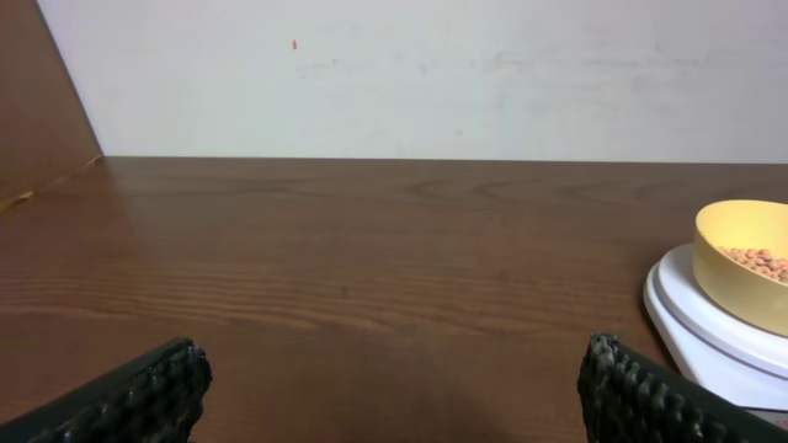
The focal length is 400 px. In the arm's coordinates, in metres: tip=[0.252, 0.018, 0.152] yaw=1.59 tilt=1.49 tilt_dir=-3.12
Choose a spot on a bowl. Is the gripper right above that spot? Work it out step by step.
Bowl: at (736, 223)
Spot straight below the gripper: below the image
Offset right in the image: about 0.270 m
Offset up in the image: about 0.206 m
Image right, in the arm's axes = (cos(yaw), sin(yaw)) = (cos(1.59), sin(1.59)) = (-0.019, 1.000)
Image up, in the arm's axes = (-sin(yaw), cos(yaw)) = (-1.000, -0.019)
Move = offset right * image right + offset up * image up = 0.270 * (-0.019, 1.000) + 0.206 * (-1.000, -0.019) = (-0.211, 0.266) m
New position = tip + move = (0.252, 0.018) + (-0.211, 0.266) = (0.041, 0.284) m
Length of the move = sqrt((-0.211)^2 + 0.266^2) = 0.340 m
Lined up (within 0.02 m)? 0.340 >= 0.02, so no
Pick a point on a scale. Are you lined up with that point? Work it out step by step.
Scale: at (729, 356)
Spot straight below the gripper: below the image
Offset right in the image: about 0.217 m
Offset up in the image: about 0.113 m
Image right, in the arm's axes = (cos(yaw), sin(yaw)) = (cos(1.59), sin(1.59)) = (-0.019, 1.000)
Image up, in the arm's axes = (-sin(yaw), cos(yaw)) = (-1.000, -0.019)
Move = offset right * image right + offset up * image up = 0.217 * (-0.019, 1.000) + 0.113 * (-1.000, -0.019) = (-0.117, 0.215) m
New position = tip + move = (0.252, 0.018) + (-0.117, 0.215) = (0.135, 0.233) m
Length of the move = sqrt((-0.117)^2 + 0.215^2) = 0.245 m
Lined up (within 0.02 m)? 0.245 >= 0.02, so no
